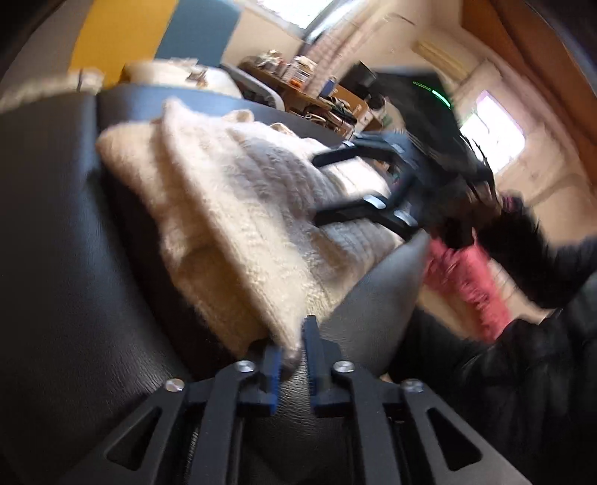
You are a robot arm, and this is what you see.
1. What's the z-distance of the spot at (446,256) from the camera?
Looks like 1.026 m.
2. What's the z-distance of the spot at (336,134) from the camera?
Looks like 0.756 m.
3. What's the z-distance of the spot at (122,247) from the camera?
Looks like 0.125 m.
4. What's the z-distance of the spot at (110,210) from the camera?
Looks like 0.132 m.
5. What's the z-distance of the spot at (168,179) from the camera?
Looks like 0.119 m.
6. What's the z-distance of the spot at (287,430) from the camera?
Looks like 0.113 m.
